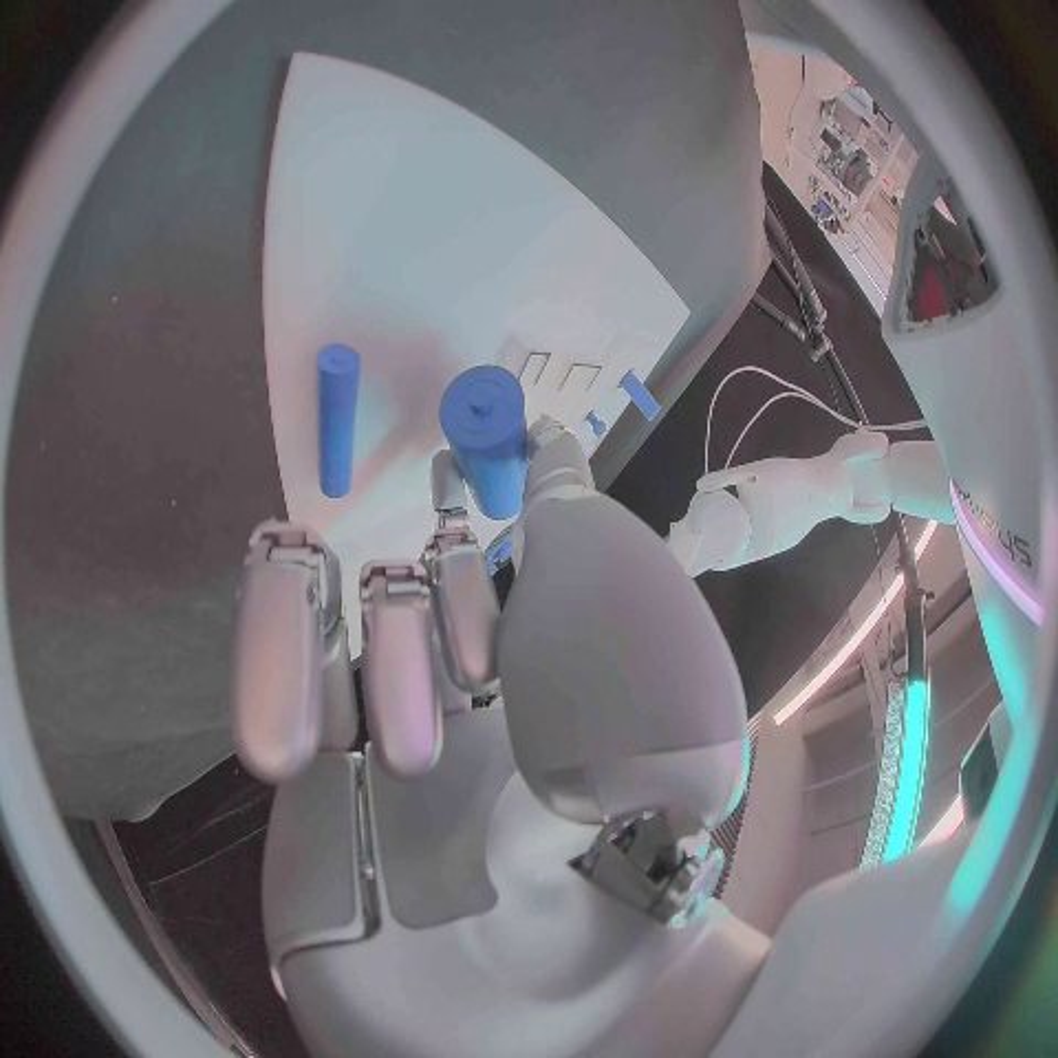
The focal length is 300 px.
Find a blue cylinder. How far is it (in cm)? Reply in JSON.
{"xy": [340, 364], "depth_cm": 7.8}
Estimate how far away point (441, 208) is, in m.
0.07
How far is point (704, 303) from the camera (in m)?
0.29
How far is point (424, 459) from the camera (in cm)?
16.1
